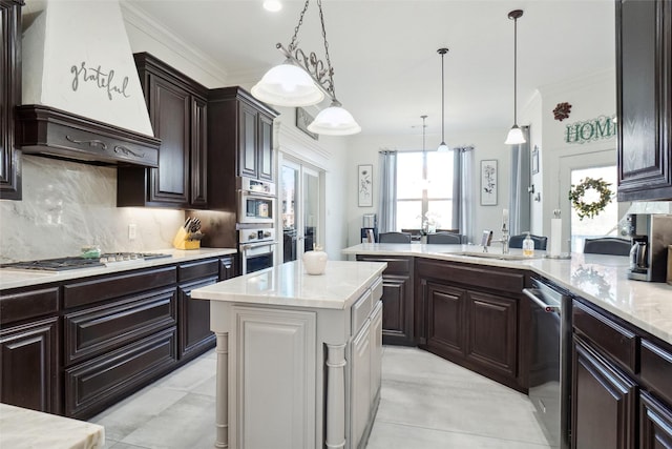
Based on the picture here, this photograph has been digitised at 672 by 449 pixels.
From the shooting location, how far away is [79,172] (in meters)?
2.66

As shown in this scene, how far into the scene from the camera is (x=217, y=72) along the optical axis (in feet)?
13.9

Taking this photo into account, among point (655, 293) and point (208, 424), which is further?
point (208, 424)

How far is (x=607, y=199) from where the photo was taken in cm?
425

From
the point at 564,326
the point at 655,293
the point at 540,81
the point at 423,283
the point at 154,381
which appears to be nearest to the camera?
the point at 655,293

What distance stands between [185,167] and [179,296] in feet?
4.00

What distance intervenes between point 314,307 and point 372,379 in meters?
0.86

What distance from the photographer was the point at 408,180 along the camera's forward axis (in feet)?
26.8

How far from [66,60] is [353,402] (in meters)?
2.57

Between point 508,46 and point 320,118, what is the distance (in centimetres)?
271

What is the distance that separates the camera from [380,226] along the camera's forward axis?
26.5 feet

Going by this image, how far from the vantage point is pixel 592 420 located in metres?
1.46

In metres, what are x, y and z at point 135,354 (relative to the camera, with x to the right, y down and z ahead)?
(-1.36, 0.88, 2.46)

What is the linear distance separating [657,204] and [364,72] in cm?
338

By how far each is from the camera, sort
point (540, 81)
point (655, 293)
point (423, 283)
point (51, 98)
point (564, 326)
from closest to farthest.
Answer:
point (655, 293) → point (564, 326) → point (51, 98) → point (423, 283) → point (540, 81)

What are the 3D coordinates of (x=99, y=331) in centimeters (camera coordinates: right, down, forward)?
(-144, 65, 219)

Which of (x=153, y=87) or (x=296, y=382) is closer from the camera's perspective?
(x=296, y=382)

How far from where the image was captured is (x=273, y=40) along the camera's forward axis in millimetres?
3627

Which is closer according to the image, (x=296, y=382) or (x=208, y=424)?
(x=296, y=382)

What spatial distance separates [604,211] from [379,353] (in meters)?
3.94

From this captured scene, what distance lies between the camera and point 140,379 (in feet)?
8.20

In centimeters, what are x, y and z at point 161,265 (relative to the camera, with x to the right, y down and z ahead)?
(-128, 30, 265)

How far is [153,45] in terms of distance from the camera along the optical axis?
10.9 ft
